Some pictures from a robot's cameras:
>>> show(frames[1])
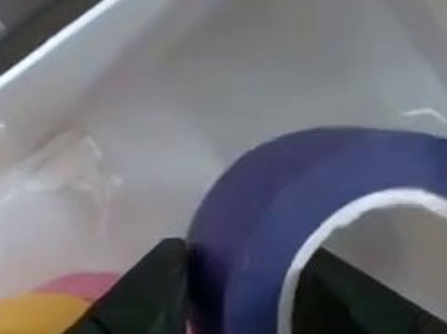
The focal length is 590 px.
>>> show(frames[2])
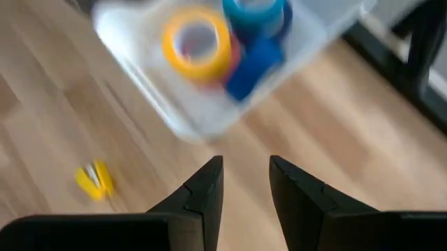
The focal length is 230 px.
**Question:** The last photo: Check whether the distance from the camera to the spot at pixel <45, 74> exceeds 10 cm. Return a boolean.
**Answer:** true

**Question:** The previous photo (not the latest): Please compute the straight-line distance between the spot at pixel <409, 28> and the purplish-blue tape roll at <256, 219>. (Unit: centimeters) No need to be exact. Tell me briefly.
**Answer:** Around 8 cm.

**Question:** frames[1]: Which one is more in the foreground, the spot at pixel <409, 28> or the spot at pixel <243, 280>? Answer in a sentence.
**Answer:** The spot at pixel <243, 280> sits closer.

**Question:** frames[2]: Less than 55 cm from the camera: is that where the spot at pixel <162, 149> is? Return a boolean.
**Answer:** true

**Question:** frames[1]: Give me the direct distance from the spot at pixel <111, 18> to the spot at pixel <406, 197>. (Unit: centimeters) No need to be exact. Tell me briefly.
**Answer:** Straight line: 5 cm.

